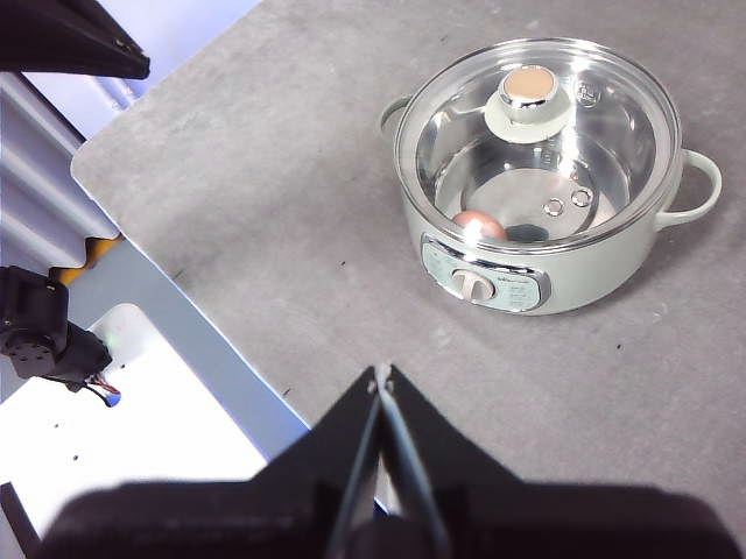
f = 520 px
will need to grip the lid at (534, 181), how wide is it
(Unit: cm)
23.8 cm
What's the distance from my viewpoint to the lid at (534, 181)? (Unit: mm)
572 mm
